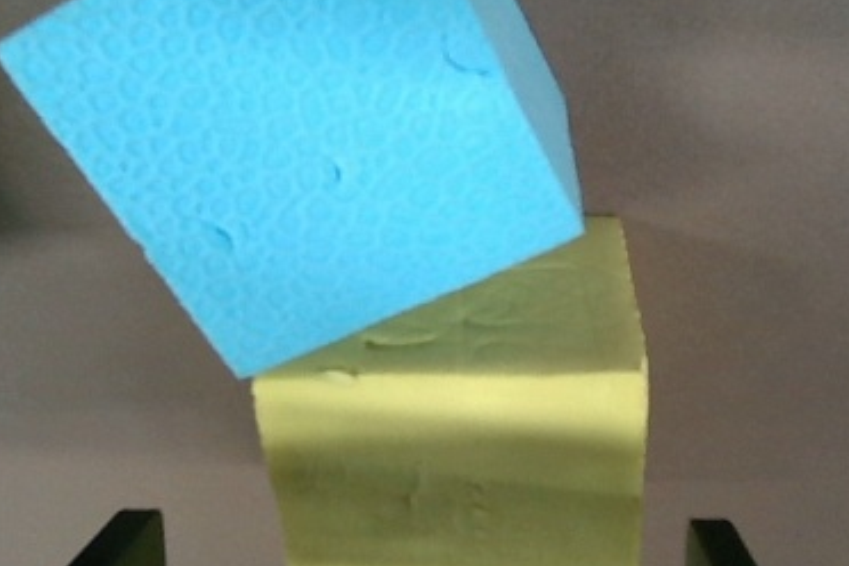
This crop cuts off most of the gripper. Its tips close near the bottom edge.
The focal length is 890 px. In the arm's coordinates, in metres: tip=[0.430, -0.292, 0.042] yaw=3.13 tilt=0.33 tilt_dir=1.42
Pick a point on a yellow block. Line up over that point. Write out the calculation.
Yellow block: pixel (457, 448)
Going straight down, the gripper lands at: (426, 563)
Error right in the picture ~ 0.008 m
Error up in the picture ~ 0.033 m
Picture right, in the arm's axes = (cos(yaw), sin(yaw)) = (cos(3.13), sin(3.13)) = (-1.000, 0.012)
Picture up, in the arm's axes = (-sin(yaw), cos(yaw)) = (-0.012, -1.000)
Move = error right * picture right + error up * picture up = 0.008 * (-1.000, 0.012) + 0.033 * (-0.012, -1.000) = (-0.008, -0.033) m
Goal = tip + move = (0.430, -0.292) + (-0.008, -0.033) = (0.422, -0.325) m
Length of the move = sqrt((-0.008)**2 + (-0.033)**2) = 0.034 m
Lined up before the move (within 0.02 m)? 0.034 >= 0.02, so no
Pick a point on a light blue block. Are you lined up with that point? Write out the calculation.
Light blue block: pixel (309, 103)
Going straight down, the gripper lands at: (426, 563)
Error right in the picture ~ -0.010 m
Error up in the picture ~ 0.092 m
Picture right, in the arm's axes = (cos(yaw), sin(yaw)) = (cos(3.13), sin(3.13)) = (-1.000, 0.012)
Picture up, in the arm's axes = (-sin(yaw), cos(yaw)) = (-0.012, -1.000)
Move = error right * picture right + error up * picture up = -0.010 * (-1.000, 0.012) + 0.092 * (-0.012, -1.000) = (0.009, -0.092) m
Goal = tip + move = (0.430, -0.292) + (0.009, -0.092) = (0.439, -0.384) m
Length of the move = sqrt(0.009**2 + (-0.092)**2) = 0.092 m
Lined up (within 0.02 m)? 0.092 >= 0.02, so no
